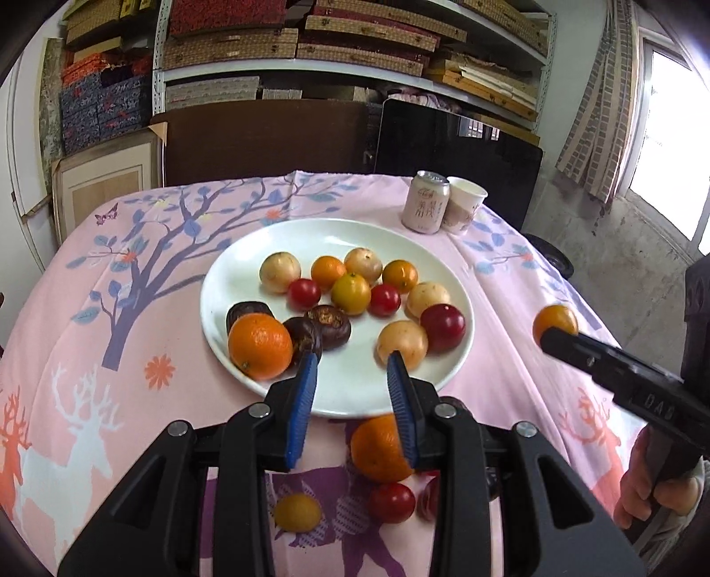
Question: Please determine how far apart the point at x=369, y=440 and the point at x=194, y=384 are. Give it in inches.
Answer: About 5.6 in

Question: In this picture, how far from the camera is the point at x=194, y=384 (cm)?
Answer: About 18.5 cm

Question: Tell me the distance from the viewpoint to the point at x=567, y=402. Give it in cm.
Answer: About 20.5 cm

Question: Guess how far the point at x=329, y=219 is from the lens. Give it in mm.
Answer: About 341 mm

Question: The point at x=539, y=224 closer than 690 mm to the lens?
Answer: No

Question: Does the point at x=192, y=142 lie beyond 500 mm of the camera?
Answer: Yes

